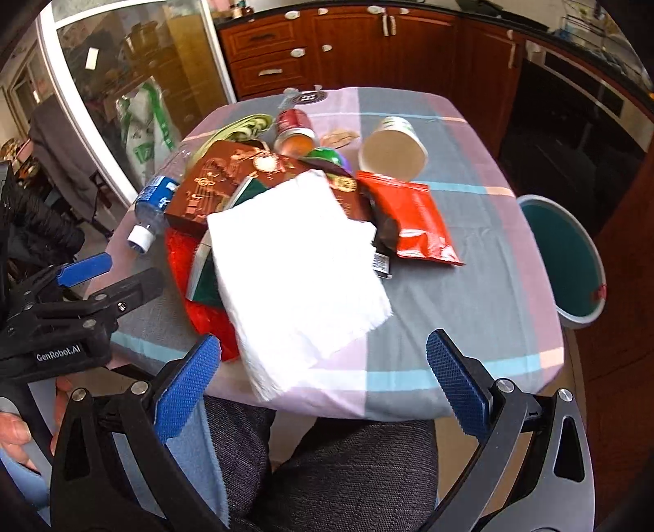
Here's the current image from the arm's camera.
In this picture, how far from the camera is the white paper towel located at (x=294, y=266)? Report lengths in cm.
16.6 centimetres

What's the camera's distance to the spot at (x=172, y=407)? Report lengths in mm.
62 millimetres

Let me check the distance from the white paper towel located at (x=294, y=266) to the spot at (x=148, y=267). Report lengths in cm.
21.2 centimetres

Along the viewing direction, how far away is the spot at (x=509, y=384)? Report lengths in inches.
2.4 inches

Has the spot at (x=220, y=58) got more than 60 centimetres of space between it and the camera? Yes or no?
yes

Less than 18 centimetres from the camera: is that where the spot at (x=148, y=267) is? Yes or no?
no

